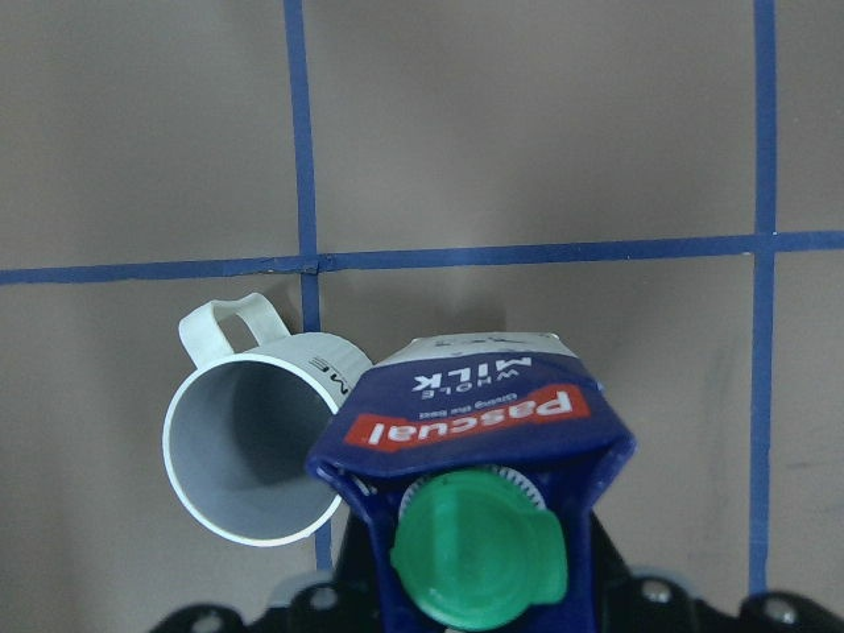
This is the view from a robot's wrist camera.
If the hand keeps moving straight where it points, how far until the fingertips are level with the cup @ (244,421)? roughly 16.1 cm
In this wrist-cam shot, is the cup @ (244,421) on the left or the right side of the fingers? left
